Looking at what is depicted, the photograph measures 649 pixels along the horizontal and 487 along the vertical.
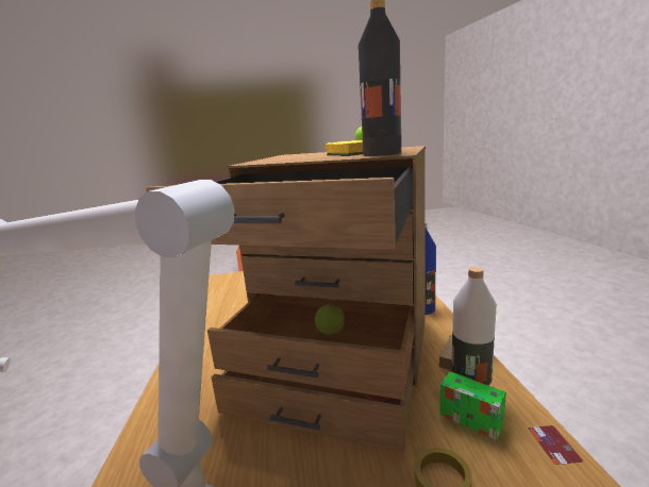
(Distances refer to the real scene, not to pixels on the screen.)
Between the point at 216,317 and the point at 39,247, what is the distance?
819 millimetres

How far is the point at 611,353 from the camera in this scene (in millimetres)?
2000

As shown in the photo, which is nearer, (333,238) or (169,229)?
(169,229)

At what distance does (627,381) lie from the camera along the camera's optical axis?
179.2 centimetres

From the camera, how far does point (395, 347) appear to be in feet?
2.806

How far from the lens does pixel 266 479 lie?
68.5 cm

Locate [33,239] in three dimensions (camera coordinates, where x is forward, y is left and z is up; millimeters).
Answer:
(537, 439, 6)

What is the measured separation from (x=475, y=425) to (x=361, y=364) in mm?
285

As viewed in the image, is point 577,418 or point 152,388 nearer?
point 152,388

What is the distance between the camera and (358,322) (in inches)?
38.39

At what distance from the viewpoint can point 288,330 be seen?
0.965 m

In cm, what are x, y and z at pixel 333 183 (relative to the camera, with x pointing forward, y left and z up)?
(51.6, -1.3, 8.6)

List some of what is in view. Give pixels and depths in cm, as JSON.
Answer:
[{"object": "card", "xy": [554, 444], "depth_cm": 70.9}, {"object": "box", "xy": [472, 404], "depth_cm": 74.0}, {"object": "bottle", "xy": [473, 329], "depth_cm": 77.3}]

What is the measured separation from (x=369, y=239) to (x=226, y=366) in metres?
0.498

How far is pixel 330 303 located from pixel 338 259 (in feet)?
0.820

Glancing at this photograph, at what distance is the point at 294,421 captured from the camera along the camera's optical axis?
2.404 ft

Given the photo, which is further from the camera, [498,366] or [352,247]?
[498,366]

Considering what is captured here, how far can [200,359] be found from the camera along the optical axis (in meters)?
0.489
